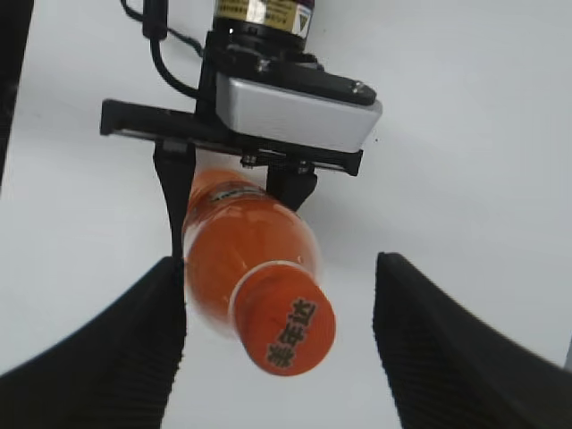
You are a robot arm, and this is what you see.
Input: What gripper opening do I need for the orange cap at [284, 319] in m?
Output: 0.029 m
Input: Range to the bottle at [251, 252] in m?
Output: 0.161 m
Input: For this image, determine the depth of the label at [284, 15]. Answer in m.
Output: 0.233 m
